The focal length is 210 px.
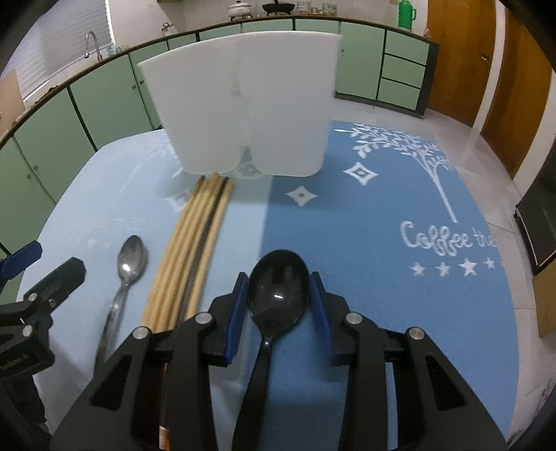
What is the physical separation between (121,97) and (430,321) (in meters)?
1.663

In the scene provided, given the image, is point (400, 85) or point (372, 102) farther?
point (372, 102)

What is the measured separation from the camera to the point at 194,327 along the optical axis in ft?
0.229

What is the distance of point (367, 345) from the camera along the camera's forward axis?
61 millimetres

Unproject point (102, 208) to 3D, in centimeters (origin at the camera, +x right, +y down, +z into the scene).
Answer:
(-19.9, -2.0, 17.8)

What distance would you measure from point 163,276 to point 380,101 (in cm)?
199.1

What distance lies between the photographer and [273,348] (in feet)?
0.338

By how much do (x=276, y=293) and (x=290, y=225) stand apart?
6.1 cm

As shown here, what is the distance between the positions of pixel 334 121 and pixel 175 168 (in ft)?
0.662

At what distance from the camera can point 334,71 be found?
10.9 cm

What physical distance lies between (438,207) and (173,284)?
0.225 metres

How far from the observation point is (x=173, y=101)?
0.128 meters

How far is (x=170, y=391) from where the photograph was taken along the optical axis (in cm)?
4.0

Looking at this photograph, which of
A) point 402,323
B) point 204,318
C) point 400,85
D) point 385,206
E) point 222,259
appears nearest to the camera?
point 204,318

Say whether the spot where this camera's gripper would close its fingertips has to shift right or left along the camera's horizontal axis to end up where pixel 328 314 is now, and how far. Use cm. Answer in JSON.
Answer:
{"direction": "right", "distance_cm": 2.0}

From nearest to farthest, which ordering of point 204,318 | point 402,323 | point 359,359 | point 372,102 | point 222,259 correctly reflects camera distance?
point 359,359 < point 204,318 < point 402,323 < point 222,259 < point 372,102

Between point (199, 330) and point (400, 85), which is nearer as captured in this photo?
point (199, 330)

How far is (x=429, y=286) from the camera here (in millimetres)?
116

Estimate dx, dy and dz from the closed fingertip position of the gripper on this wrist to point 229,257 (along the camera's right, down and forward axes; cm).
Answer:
(-3.4, -1.5, 1.0)

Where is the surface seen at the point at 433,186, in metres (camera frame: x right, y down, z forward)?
(0.159, -0.040, 0.173)

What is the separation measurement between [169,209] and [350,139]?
202 millimetres

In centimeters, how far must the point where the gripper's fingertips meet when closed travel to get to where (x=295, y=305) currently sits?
2.7

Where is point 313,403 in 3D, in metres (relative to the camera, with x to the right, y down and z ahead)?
(0.019, 0.095, 0.083)

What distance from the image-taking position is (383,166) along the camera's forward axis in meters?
0.190

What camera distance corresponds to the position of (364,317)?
75 mm

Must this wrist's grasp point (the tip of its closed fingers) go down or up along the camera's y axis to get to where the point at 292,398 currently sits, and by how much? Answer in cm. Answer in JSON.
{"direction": "down", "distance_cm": 5.5}

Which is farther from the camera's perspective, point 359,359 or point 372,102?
point 372,102
